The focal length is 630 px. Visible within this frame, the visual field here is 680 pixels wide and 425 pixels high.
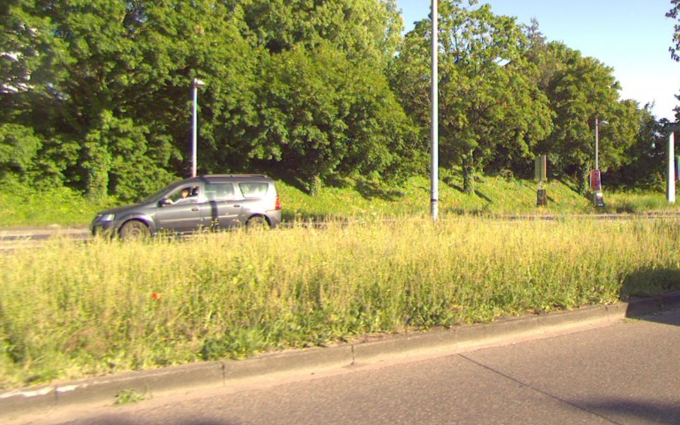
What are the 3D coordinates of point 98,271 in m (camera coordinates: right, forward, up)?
(-2.02, 5.91, -0.47)

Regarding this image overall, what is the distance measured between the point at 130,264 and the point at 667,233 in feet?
25.1

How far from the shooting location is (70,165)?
32496mm

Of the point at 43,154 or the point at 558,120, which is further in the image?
the point at 558,120

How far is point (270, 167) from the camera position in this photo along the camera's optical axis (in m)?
37.5

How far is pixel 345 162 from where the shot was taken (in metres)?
40.0

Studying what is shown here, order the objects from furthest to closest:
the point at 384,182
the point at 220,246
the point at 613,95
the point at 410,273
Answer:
the point at 613,95 → the point at 384,182 → the point at 220,246 → the point at 410,273

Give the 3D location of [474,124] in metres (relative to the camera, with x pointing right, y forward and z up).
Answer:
(9.32, 43.03, 5.84)

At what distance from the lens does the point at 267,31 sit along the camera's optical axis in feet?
150

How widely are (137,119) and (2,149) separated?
5.39m

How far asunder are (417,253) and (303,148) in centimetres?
3075

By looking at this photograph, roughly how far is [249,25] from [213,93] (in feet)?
49.0

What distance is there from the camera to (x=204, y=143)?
36.2 m

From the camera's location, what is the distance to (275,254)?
21.8 ft

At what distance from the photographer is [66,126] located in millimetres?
31951

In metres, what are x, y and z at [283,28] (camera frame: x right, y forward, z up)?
(-3.81, 44.72, 12.27)

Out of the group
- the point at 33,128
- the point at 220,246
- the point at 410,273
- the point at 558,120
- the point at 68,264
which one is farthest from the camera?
the point at 558,120

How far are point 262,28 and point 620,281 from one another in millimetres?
42177

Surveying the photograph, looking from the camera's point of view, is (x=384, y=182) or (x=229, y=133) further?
(x=384, y=182)

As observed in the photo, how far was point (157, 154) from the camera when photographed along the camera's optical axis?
3412cm

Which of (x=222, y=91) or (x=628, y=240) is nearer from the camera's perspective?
(x=628, y=240)

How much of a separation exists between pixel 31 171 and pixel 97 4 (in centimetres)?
893

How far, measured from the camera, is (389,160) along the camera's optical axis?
4104cm
